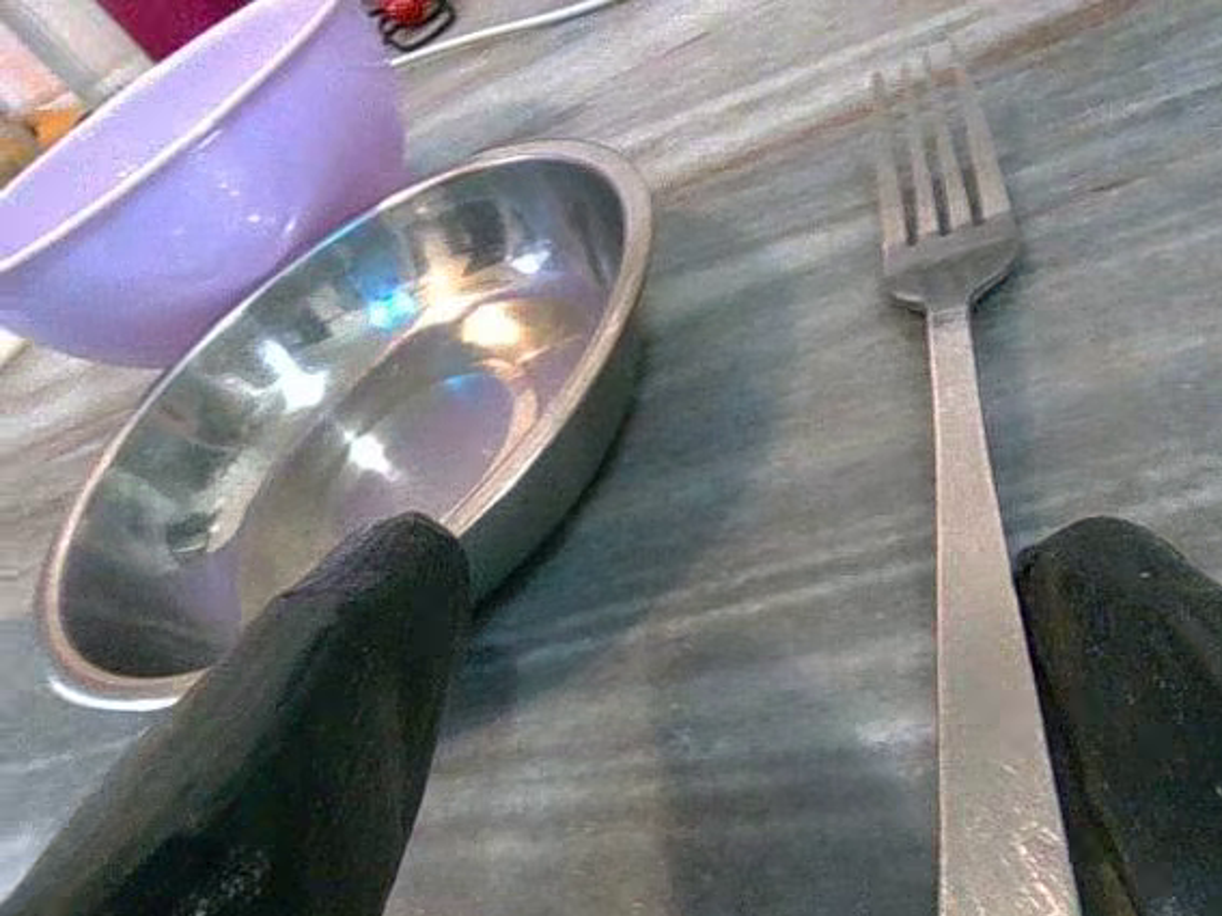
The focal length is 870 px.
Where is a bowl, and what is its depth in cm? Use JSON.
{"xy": [438, 365], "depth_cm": 20.0}
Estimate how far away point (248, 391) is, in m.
0.206
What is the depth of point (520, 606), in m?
0.150
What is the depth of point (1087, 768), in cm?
8.6
